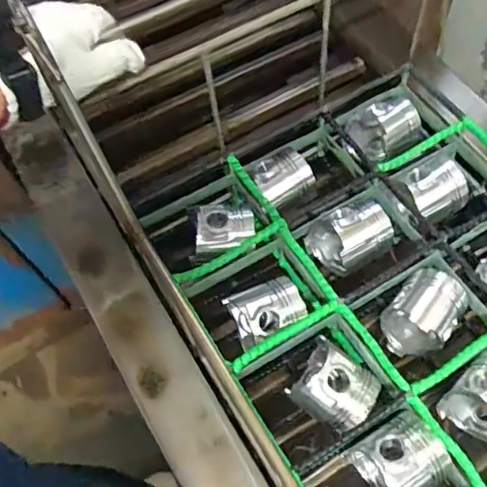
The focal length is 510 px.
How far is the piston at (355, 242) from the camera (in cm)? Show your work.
Opposite edges: (312, 258), (385, 212)
True size: about 11.6 cm
Size in pixels = sqrt((385 - 312)^2 + (258 - 212)^2) = 86 px
Distance from the camera = focal length * true size / size in pixels = 510 * 11.6 / 86 = 68.8 cm
